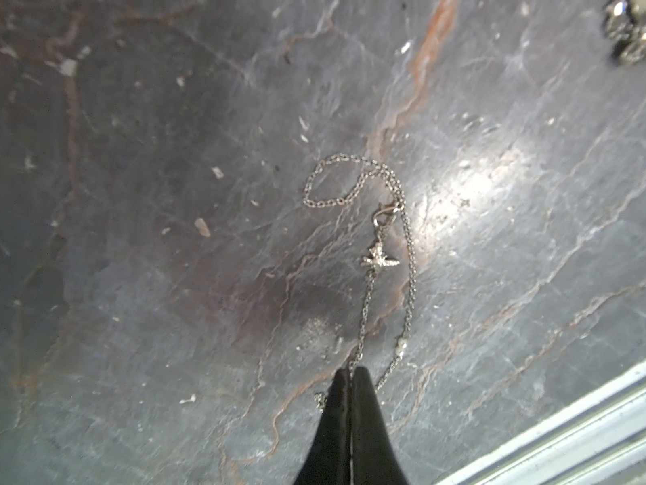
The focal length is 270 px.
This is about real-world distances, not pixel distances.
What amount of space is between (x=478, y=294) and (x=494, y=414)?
0.197 ft

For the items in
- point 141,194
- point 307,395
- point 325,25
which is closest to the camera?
point 325,25

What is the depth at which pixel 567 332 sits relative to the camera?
10.0cm

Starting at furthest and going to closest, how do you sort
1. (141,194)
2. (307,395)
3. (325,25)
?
(307,395), (141,194), (325,25)

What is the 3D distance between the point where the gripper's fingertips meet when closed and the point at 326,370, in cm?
2.0

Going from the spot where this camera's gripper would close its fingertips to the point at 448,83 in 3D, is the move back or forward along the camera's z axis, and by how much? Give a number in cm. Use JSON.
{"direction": "back", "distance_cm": 2.0}

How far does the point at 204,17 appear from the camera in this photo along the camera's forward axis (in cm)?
7.7

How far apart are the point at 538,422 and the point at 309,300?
11.9cm

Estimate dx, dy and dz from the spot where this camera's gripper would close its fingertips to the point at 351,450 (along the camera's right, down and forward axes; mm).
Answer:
(-3, 0, -29)

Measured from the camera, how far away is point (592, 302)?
0.095 m

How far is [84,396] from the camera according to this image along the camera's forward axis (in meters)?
0.127

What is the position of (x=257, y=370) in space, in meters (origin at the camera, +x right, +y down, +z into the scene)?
(-0.026, 0.049, 0.117)

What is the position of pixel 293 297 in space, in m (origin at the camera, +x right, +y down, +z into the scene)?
(-0.010, 0.019, 0.104)

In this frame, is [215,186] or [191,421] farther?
[191,421]

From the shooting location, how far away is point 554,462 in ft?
0.416

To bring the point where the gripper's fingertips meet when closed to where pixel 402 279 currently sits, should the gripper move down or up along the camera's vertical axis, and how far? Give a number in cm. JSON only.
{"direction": "up", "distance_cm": 3.5}

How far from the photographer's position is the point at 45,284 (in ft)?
0.360

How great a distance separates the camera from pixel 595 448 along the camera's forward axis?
0.122 metres

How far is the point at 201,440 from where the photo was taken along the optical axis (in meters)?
0.132

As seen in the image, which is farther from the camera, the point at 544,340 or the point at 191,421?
the point at 191,421

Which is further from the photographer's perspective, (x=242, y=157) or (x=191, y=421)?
(x=191, y=421)

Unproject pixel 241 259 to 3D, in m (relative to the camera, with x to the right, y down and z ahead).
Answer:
(-0.028, 0.005, 0.100)

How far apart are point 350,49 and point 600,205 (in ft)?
0.316

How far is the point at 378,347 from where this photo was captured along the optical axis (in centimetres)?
10.9

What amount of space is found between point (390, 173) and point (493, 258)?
0.158 ft

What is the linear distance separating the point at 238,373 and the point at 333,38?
119 mm

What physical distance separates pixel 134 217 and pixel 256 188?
4.3 cm
